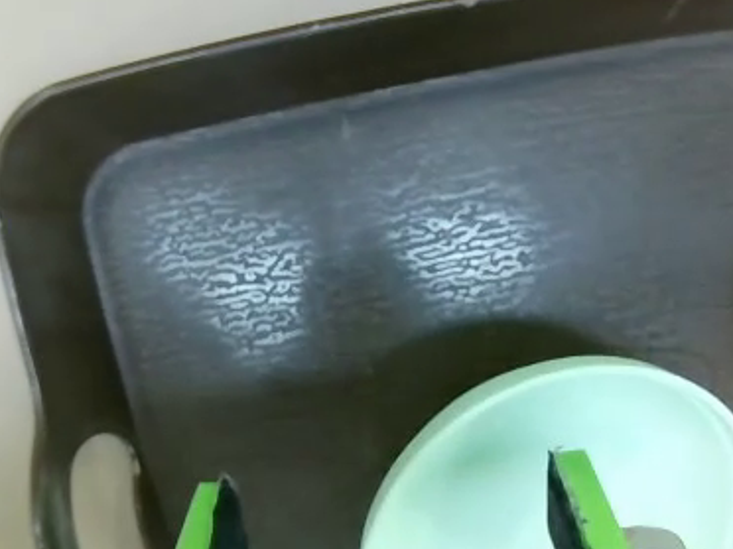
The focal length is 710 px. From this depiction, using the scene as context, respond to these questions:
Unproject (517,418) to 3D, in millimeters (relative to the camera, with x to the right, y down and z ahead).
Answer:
(39, 37, 178)

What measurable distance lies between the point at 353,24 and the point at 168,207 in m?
0.073

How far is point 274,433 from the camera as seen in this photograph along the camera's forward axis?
0.698 ft

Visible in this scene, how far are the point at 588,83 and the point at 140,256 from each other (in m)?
0.148

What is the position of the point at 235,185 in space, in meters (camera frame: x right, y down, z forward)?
(-0.037, -0.025, 0.200)

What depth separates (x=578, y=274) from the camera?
0.220 metres

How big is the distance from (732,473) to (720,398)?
3.54 inches

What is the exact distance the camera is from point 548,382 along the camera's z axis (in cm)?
17.1

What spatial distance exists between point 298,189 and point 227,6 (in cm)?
5.8

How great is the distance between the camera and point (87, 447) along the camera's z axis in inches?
7.99

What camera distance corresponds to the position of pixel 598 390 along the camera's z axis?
165 millimetres

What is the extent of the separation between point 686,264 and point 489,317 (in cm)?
7.6

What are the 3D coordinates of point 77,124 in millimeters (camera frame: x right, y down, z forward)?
(-80, -41, 183)

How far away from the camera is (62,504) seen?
197 millimetres

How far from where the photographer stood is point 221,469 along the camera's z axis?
211 millimetres

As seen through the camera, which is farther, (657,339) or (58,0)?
(657,339)

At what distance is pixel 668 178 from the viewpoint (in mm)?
225

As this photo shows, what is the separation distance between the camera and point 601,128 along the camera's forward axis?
8.56 inches

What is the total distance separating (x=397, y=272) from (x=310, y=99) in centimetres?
5.7
